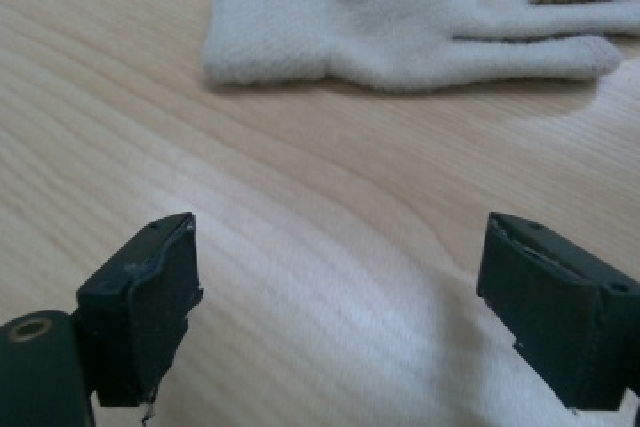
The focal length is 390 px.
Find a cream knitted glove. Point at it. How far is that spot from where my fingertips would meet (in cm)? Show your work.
Where the fingertips would meet: pixel (335, 235), depth ~ 11.2 cm
Cream knitted glove: pixel (393, 45), depth ~ 15.7 cm
Ahead = object depth - fingertip depth = 15.7 - 11.2 = 4.5 cm
Right of the fingertips ~ 2.7 cm
Down from the fingertips ~ -7.5 cm
Distance = sqrt(ahead**2 + right**2 + down**2) = sqrt(4.5**2 + 2.7**2 + (-7.5)**2) = 9.2 cm
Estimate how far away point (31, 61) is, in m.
0.183
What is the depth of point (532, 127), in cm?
14.6
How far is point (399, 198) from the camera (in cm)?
13.5
